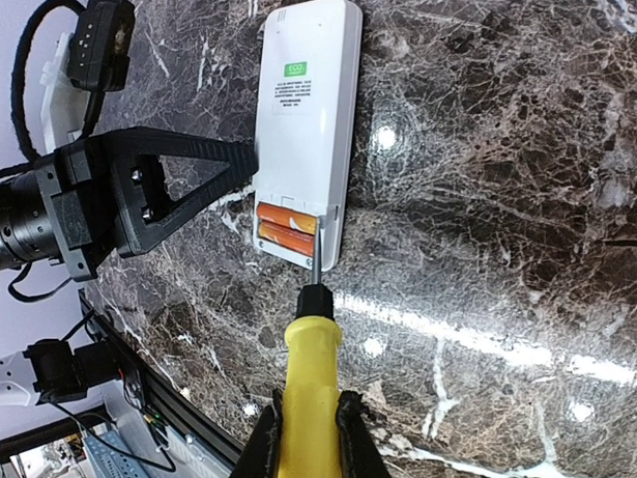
Depth reading at the point at 86,362? [centimeters] Leave out the unit.
=> 40.6
Tell me the distance from the camera to the point at 457,406. [centimeters] Leave out the unit.
=> 15.2
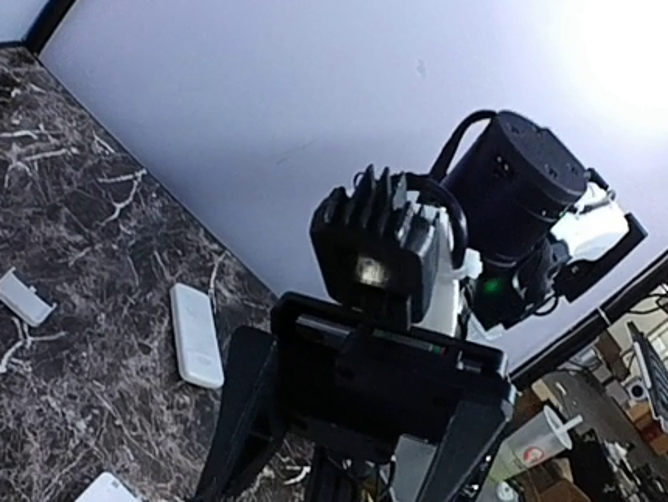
Depth reading at the point at 162,33? [centimeters] Leave out the unit.
=> 76.1
Tell me the distance from the camera to the point at 27,350. [centimeters] Leave out the unit.
=> 40.7
